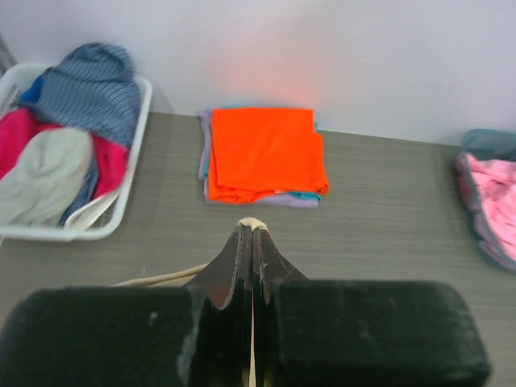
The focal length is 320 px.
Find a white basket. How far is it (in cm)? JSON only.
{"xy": [56, 234], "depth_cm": 45.4}
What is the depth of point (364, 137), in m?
0.788
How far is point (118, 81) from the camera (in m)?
0.573
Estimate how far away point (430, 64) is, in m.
0.610
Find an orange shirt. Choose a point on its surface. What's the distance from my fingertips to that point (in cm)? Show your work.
Where the fingertips would meet: at (251, 234), depth ≈ 14.9 cm
Orange shirt: at (266, 154), depth ≈ 64.6 cm
Ahead = object depth - fingertip depth = 64.6 - 14.9 = 49.7 cm
Right of the fingertips ≈ 1.9 cm
Down from the fingertips ≈ -10.1 cm
Distance = √(ahead² + right² + down²) = √(49.7² + 1.9² + (-10.1)²) = 50.8 cm
